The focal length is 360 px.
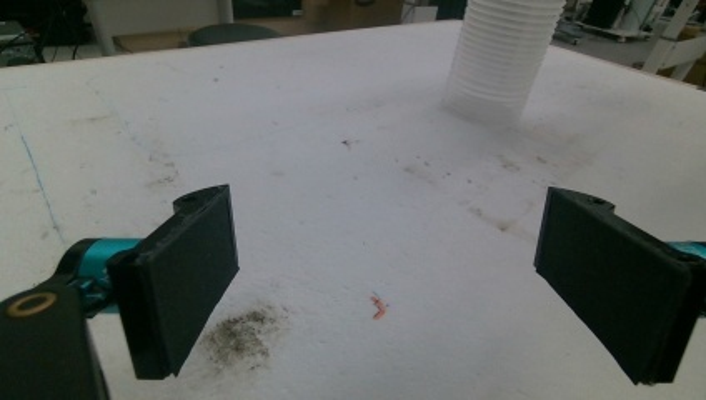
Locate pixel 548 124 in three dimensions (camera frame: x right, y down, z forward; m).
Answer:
(0.179, -0.070, 0.329)

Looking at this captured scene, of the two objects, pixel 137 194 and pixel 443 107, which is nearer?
pixel 137 194

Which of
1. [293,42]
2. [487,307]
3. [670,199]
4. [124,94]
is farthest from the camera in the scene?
[293,42]

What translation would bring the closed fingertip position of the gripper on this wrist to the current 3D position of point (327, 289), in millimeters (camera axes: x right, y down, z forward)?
(-21, 31, 43)

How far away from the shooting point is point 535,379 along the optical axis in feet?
0.44

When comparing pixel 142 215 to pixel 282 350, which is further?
pixel 142 215

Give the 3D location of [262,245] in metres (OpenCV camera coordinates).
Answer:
(-0.044, 0.022, 0.173)

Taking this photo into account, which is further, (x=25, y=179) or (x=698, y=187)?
(x=698, y=187)

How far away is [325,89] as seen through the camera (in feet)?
1.11

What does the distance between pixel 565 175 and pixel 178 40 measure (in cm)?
171.1

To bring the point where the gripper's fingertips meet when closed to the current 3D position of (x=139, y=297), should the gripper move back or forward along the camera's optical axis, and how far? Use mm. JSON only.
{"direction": "back", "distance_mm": 54}

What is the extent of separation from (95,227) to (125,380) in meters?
0.09

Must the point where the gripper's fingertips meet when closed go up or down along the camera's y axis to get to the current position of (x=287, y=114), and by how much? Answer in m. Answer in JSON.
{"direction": "up", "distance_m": 0.076}

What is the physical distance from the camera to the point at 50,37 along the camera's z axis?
1.72 m

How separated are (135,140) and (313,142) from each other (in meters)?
0.12

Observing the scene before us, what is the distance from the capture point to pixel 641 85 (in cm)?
46.8

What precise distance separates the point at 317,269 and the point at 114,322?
3.11 inches

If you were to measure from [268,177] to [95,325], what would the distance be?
0.379 feet

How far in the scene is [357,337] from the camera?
140 mm

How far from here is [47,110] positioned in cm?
25.4

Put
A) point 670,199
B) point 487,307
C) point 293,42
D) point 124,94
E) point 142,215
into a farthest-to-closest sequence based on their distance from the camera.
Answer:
point 293,42
point 124,94
point 670,199
point 142,215
point 487,307

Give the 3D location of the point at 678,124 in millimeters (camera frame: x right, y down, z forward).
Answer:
(328, -77, 362)

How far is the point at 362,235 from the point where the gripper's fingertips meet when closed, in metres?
0.07

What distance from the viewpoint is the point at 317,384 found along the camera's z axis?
124mm

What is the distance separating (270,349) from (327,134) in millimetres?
173

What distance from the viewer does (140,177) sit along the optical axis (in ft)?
0.67

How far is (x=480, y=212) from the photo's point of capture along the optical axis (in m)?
0.21
